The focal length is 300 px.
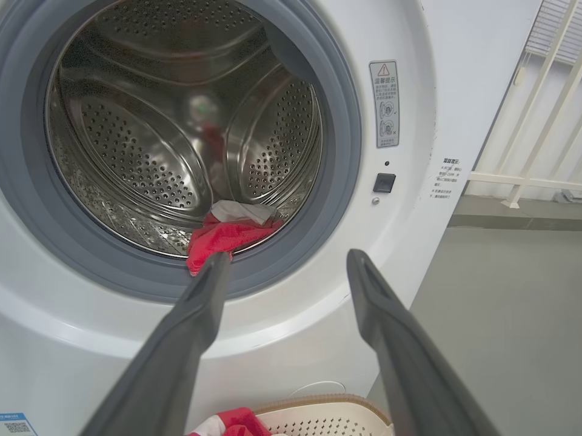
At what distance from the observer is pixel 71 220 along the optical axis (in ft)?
0.939

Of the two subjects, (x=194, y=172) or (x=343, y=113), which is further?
(x=194, y=172)

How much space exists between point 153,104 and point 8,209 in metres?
0.337

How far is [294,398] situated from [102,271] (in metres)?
0.334

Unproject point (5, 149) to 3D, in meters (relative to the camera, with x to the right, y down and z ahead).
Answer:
(-0.225, -0.054, 0.217)

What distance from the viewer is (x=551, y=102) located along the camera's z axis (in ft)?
4.139

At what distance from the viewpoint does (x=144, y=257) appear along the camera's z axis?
34.9 cm

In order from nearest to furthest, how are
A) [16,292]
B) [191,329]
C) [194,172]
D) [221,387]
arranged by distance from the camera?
[191,329]
[16,292]
[221,387]
[194,172]

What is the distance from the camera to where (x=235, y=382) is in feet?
1.305

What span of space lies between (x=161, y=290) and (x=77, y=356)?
11.9 centimetres

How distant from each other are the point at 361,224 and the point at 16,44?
1.109 ft

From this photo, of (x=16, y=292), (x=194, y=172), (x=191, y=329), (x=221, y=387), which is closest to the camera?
(x=191, y=329)

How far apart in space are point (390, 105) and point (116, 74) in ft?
1.440

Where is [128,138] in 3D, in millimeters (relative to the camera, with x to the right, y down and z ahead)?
(-292, -143, 517)

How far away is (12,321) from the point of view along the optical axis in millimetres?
276

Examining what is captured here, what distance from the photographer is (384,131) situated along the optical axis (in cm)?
29.0

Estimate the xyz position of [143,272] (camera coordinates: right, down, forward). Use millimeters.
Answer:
(-166, 62, 328)

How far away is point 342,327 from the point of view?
15.54 inches

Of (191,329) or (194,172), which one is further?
(194,172)

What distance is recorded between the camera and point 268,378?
41.1 cm

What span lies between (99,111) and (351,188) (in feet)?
1.448

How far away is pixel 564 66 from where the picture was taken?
1.188 meters

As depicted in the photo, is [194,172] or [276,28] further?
[194,172]
